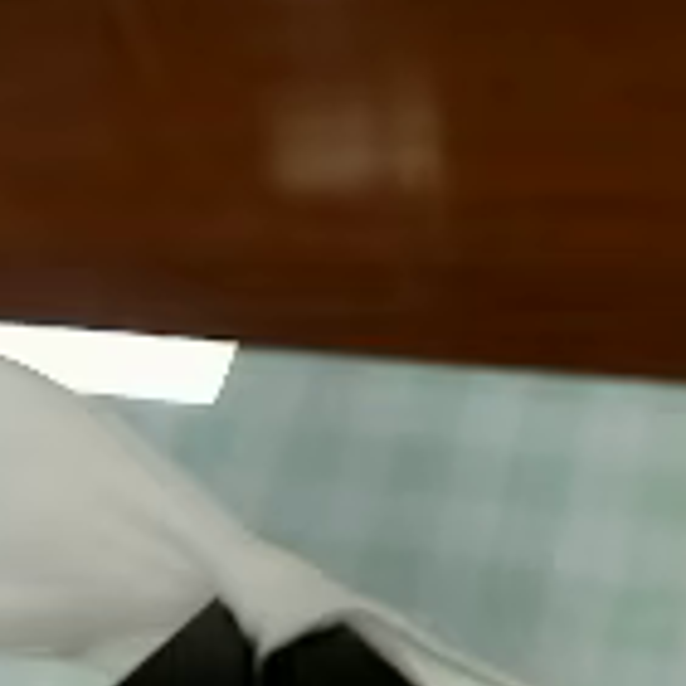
depth check: the point at (308, 644) vs the point at (450, 440), which is farther
Options: the point at (308, 644) | the point at (450, 440)
=> the point at (450, 440)
Say the depth of the point at (362, 367).
Options: 1.498 m | 0.753 m | 0.378 m | 0.190 m
=> 0.753 m
How much is the distance from the point at (420, 576) to the point at (571, 459)?
Options: 0.061 m | 0.224 m | 0.117 m | 0.032 m
=> 0.117 m
Looking at this photo, what's the depth of the point at (430, 381)?
Options: 0.737 m | 0.179 m | 0.460 m | 0.287 m
=> 0.737 m
Estimate the camera's range to the point at (552, 381).
Options: 0.405 m | 0.717 m
=> 0.717 m
How far away does the point at (420, 576) sit from the point where this was shot?
Options: 0.388 m | 0.669 m
=> 0.669 m
Report the point-to-point distance between the point at (430, 381) and the point at (362, 367).
Options: 0.104 m | 0.048 m | 0.153 m | 0.070 m
=> 0.048 m
